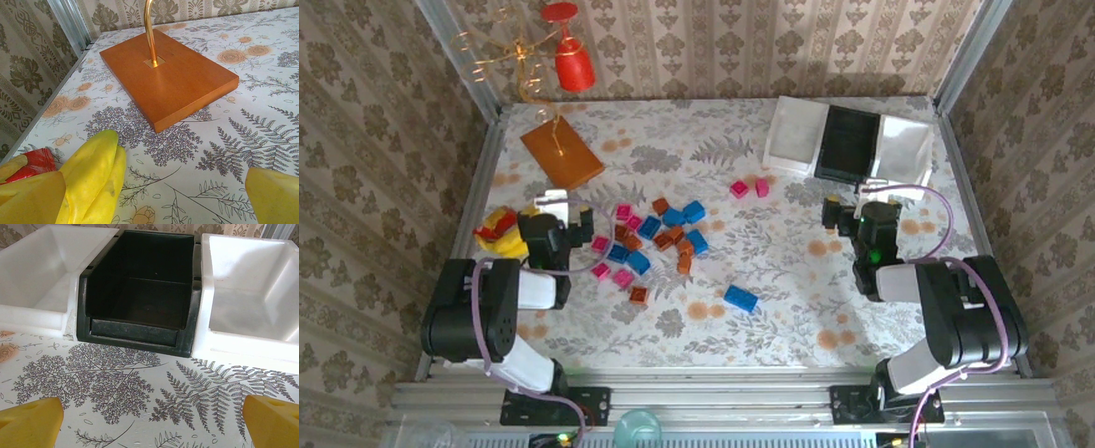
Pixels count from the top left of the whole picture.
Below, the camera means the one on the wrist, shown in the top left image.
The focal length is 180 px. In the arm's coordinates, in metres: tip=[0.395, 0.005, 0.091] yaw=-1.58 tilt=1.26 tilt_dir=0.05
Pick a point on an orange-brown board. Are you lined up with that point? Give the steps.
Orange-brown board: at (168, 79)
Where the gripper would land, going straight down: (170, 221)
Offset right in the picture ≈ 0.013 m
Offset up in the picture ≈ 0.160 m
Picture right, in the arm's axes = (cos(yaw), sin(yaw)) = (cos(-1.58), sin(-1.58)) = (-0.009, -1.000)
Picture up, in the arm's axes = (-sin(yaw), cos(yaw)) = (1.000, -0.009)
Move = offset right * picture right + offset up * picture up = 0.013 * (-0.009, -1.000) + 0.160 * (1.000, -0.009) = (0.160, -0.014) m
Target = tip + move = (0.395, 0.005) + (0.160, -0.014) = (0.555, -0.009) m
Distance to move = sqrt(0.160^2 + (-0.014)^2) = 0.161 m
Lined up (within 0.02 m)? 0.161 >= 0.02, so no
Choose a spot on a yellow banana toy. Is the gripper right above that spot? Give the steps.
Yellow banana toy: at (93, 177)
Where the gripper would land, going straight down: (170, 221)
Offset right in the picture ≈ -0.046 m
Offset up in the picture ≈ 0.015 m
Picture right, in the arm's axes = (cos(yaw), sin(yaw)) = (cos(-1.58), sin(-1.58)) = (-0.009, -1.000)
Picture up, in the arm's axes = (-sin(yaw), cos(yaw)) = (1.000, -0.009)
Move = offset right * picture right + offset up * picture up = -0.046 * (-0.009, -1.000) + 0.015 * (1.000, -0.009) = (0.015, 0.046) m
Target = tip + move = (0.395, 0.005) + (0.015, 0.046) = (0.410, 0.051) m
Distance to move = sqrt(0.015^2 + 0.046^2) = 0.048 m
Lined up (within 0.02 m)? 0.048 >= 0.02, so no
